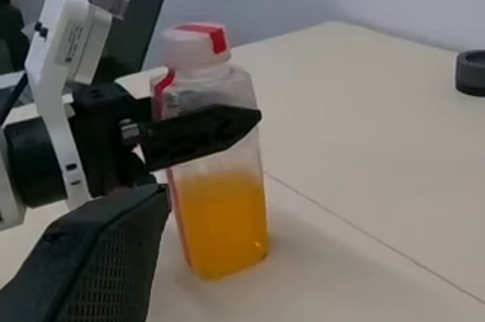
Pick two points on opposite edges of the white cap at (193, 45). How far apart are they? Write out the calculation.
True size ≈ 3.8 cm
Edge pixels: (161, 50), (227, 40)
Size in the image = √((227 − 161)² + (50 − 40)²) = 67 px
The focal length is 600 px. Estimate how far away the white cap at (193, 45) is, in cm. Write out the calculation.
Depth = focal length × true size ÷ size in the image = 600 × 3.8 ÷ 67 = 34.0 cm
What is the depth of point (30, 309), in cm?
6.3
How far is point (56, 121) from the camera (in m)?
0.298
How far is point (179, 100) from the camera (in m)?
0.332
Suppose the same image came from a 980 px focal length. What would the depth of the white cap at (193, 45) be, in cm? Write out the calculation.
Depth = focal length × true size ÷ size in the image = 980 × 3.8 ÷ 67 = 55.6 cm
